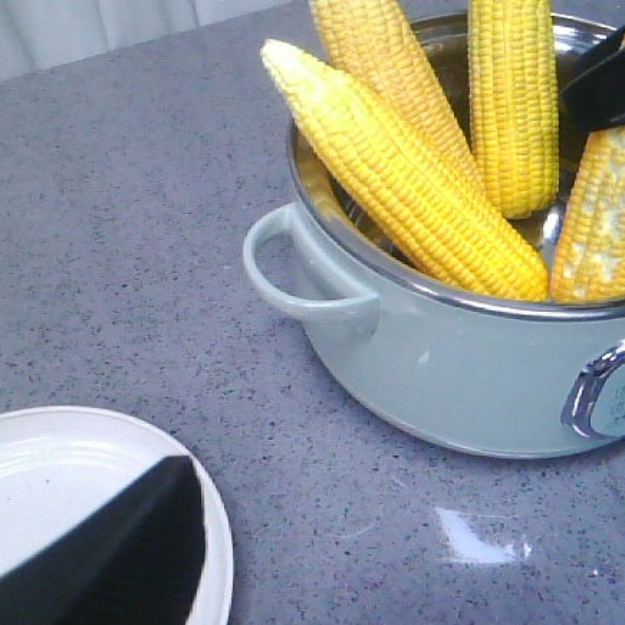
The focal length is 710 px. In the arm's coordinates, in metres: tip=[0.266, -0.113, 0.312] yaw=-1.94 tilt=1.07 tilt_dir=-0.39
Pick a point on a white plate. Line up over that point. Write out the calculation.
White plate: pixel (58, 476)
Where the gripper would land: below the image
Error right in the image: about -0.170 m
Error up in the image: about 0.116 m
Image right, in the arm's axes = (cos(yaw), sin(yaw)) = (cos(-1.94), sin(-1.94)) = (-0.361, -0.933)
Image up, in the arm's axes = (-sin(yaw), cos(yaw)) = (0.933, -0.361)
Move = error right * image right + error up * image up = -0.170 * (-0.361, -0.933) + 0.116 * (0.933, -0.361) = (0.170, 0.117) m
Goal = tip + move = (0.266, -0.113) + (0.170, 0.117) = (0.436, 0.004) m
Distance to move = sqrt(0.170^2 + 0.117^2) = 0.206 m
Lined up before moving (within 0.02 m)? 0.206 >= 0.02, so no
